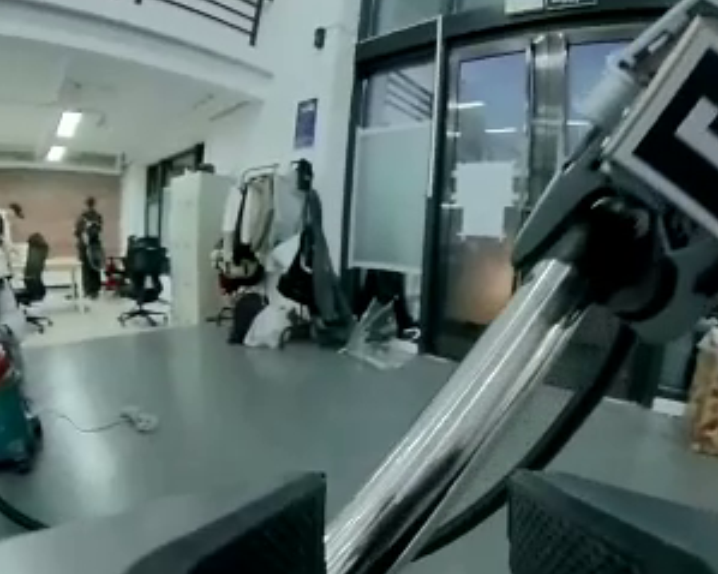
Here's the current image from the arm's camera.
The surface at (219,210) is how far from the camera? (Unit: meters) 4.19 m
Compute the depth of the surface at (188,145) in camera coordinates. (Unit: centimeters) 582 cm
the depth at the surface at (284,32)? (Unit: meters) 3.59 m
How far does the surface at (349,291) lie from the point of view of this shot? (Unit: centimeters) 363 cm
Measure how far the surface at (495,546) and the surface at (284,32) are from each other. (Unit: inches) 184 in
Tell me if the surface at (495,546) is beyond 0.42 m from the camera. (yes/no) yes
